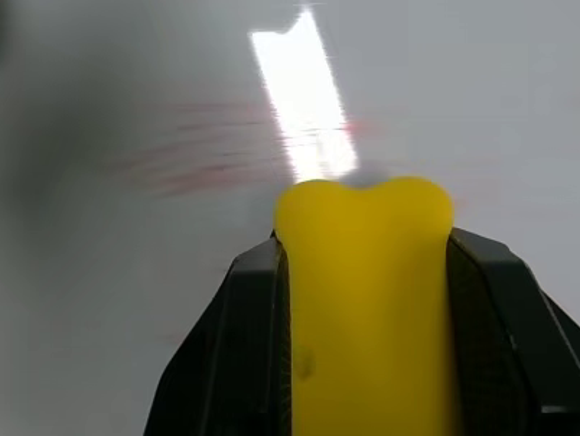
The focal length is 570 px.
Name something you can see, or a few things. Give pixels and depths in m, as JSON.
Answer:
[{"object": "yellow eraser", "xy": [364, 365], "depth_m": 0.085}]

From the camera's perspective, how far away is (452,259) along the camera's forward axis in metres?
0.09

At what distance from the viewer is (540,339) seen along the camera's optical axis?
6.6 centimetres

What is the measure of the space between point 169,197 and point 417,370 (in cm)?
6.1

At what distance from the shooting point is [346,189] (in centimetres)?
9.6

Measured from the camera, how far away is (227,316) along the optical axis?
72 millimetres

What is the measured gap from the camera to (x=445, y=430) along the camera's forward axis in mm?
81

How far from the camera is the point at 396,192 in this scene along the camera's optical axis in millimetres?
96

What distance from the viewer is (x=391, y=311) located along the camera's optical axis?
0.09 meters

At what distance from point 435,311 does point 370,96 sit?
5.6 centimetres

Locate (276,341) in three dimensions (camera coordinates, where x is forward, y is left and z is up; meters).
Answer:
(0.069, 0.002, -0.015)

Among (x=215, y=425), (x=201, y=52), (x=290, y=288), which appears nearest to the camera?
(x=215, y=425)

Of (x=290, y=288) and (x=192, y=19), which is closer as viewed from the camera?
(x=290, y=288)

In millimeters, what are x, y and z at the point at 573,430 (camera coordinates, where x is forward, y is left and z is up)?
(61, -31, -23)

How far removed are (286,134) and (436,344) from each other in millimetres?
57

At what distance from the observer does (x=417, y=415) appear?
8.2 cm

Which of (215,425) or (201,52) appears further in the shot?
(201,52)

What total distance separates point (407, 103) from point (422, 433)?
2.89 inches
